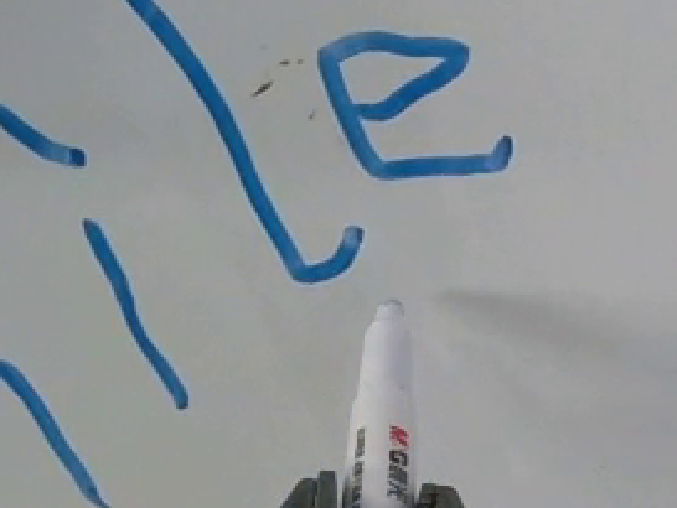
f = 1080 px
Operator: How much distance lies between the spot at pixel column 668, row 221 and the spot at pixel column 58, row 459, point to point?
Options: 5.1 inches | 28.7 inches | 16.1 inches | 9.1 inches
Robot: 5.1 inches
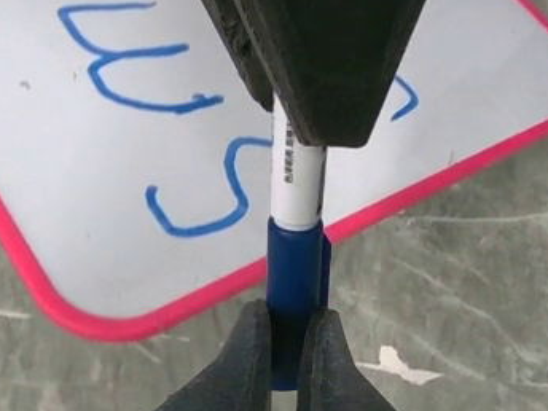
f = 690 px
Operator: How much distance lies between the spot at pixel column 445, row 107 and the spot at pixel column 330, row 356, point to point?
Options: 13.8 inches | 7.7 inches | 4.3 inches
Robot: 7.7 inches
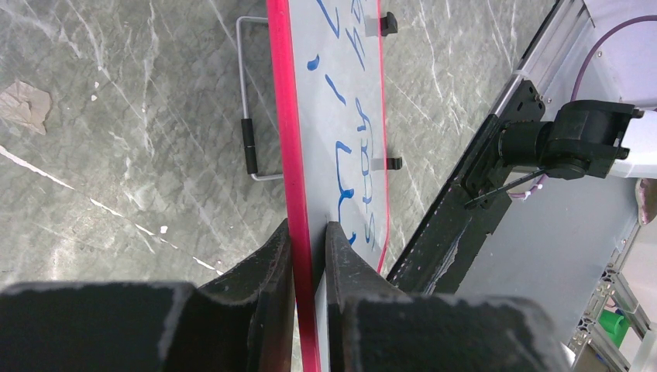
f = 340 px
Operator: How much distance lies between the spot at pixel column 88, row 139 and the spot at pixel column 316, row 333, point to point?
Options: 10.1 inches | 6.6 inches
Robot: 10.1 inches
